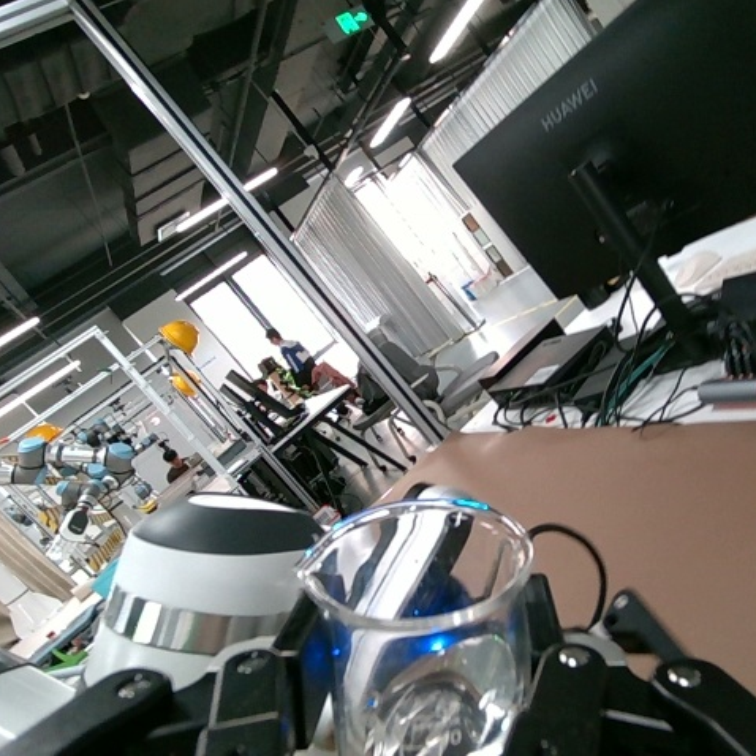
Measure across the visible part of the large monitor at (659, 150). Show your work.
Actual span ≈ 30.7 cm
Endpoints: (584, 48), (717, 229)
Span in the image = √((717 − 584)² + (229 − 48)²) = 225 px
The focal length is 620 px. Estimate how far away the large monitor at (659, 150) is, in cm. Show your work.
Depth = focal length × actual span / span in the image = 620 × 30.7 / 225 = 84.6 cm
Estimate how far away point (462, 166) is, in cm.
106.1
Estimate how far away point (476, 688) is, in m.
0.133
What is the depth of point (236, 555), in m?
0.237
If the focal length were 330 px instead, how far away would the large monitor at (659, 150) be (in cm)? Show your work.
Depth = focal length × actual span / span in the image = 330 × 30.7 / 225 = 45.0 cm
